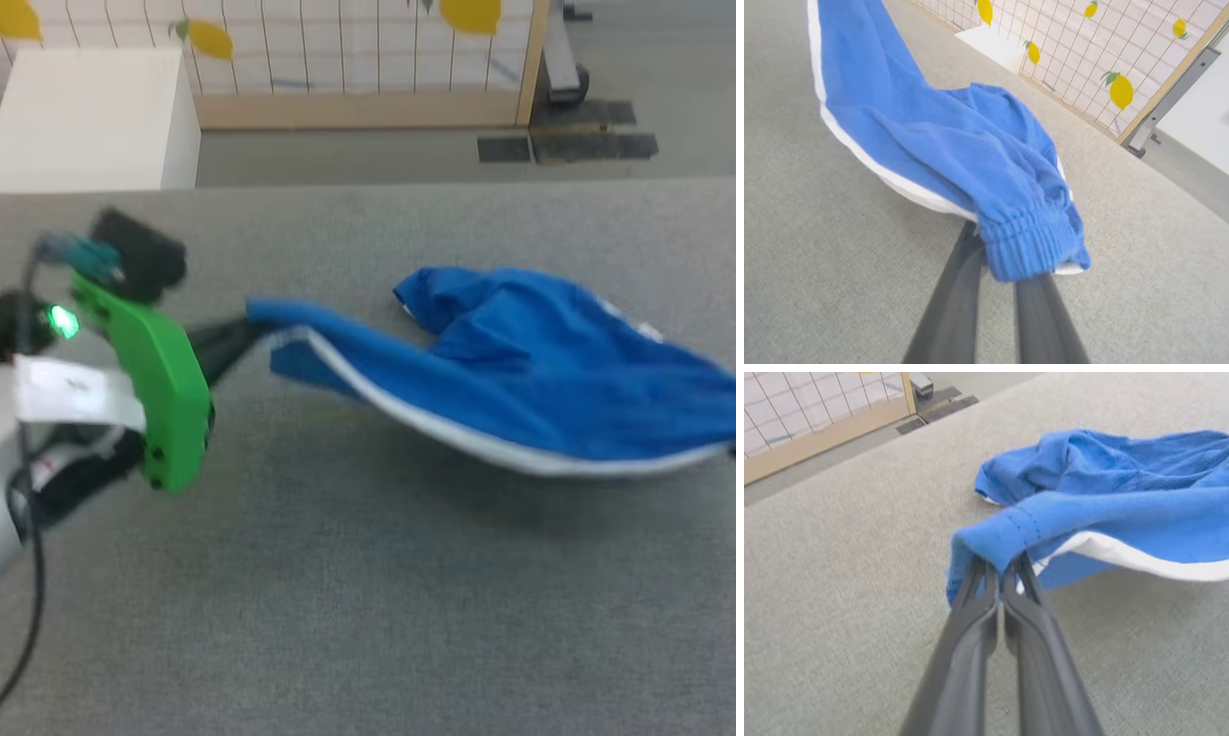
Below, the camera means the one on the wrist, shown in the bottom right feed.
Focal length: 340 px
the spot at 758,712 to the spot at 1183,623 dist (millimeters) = 314
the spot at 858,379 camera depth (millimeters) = 765
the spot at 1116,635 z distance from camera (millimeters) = 262
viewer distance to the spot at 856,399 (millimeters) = 800
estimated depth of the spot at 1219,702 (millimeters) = 248
